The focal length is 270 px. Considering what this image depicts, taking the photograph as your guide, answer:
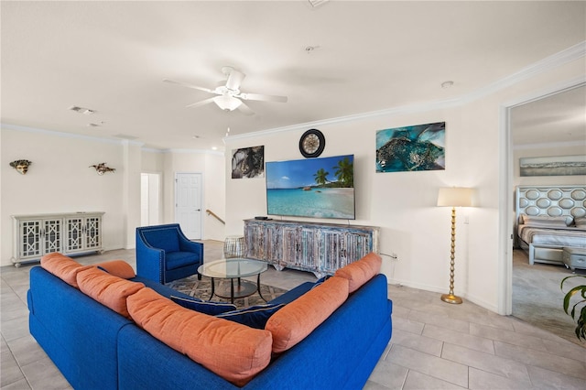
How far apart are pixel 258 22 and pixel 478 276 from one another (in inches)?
142

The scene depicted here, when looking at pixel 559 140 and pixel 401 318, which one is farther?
pixel 559 140

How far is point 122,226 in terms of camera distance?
6422 mm

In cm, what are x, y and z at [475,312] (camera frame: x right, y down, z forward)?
(205, 132, 302)

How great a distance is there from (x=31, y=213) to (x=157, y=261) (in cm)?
362

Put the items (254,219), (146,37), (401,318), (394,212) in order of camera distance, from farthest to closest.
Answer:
(254,219) > (394,212) > (401,318) > (146,37)

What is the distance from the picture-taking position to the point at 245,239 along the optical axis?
4988 millimetres

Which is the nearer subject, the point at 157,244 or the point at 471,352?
the point at 471,352

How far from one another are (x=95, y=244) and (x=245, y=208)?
331 centimetres

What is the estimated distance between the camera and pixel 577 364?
211 centimetres

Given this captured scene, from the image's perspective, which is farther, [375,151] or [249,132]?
[249,132]

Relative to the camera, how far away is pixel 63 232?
207 inches

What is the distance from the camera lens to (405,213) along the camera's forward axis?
3857mm

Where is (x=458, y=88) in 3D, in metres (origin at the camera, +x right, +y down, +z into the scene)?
(1.94, -1.25, 3.15)

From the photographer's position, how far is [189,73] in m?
2.77

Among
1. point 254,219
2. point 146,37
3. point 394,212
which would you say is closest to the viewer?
point 146,37

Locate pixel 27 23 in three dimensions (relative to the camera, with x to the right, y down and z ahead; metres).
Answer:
(-1.95, -1.26, 1.98)

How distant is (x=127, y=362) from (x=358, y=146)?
12.5 feet

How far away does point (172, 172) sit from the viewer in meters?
7.52

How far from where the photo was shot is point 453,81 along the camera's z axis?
9.78 feet

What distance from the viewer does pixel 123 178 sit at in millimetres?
6402

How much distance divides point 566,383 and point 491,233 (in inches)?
60.0

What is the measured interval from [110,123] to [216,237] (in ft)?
13.3
